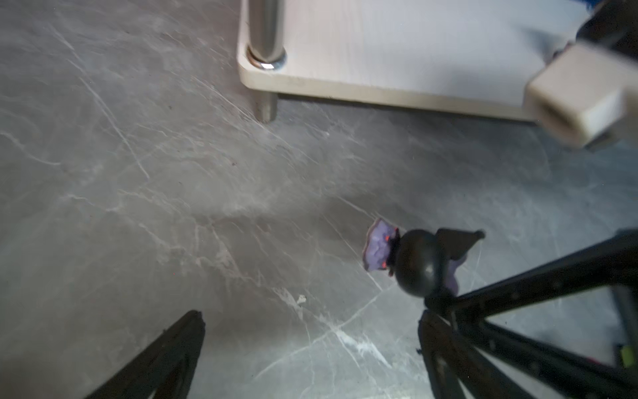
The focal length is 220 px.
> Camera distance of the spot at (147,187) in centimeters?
18.5 cm
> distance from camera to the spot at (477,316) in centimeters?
10.8 cm
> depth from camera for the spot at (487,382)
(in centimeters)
6.4 cm
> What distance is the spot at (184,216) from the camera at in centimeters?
18.3 cm
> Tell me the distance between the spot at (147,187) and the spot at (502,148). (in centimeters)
39.6 cm
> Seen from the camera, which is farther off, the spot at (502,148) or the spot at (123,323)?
the spot at (502,148)
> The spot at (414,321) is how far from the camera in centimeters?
19.1 cm
